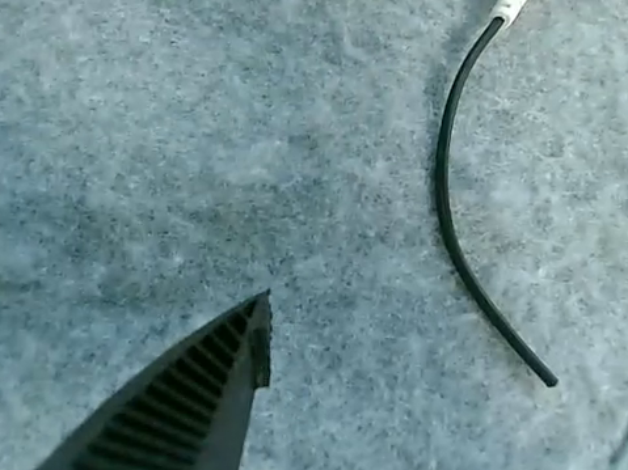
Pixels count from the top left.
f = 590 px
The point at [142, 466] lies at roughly 8.8 cm from the camera.
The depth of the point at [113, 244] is 22.6 cm.
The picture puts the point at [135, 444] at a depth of 9.2 cm.
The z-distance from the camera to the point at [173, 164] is 22.9 cm.
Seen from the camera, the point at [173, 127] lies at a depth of 23.3 cm.
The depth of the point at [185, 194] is 22.7 cm.
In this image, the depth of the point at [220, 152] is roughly 23.0 cm.
